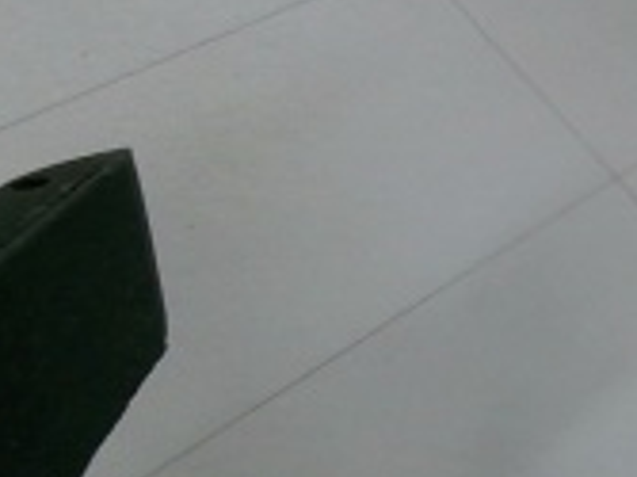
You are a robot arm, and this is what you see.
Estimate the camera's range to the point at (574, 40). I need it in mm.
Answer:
~231 millimetres
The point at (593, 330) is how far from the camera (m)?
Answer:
~0.188 metres
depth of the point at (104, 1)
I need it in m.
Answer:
~0.239 metres
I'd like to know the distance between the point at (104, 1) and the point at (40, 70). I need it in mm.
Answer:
~27 millimetres
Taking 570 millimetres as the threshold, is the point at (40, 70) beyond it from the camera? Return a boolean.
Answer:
false
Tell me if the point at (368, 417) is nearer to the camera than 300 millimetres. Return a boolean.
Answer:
true
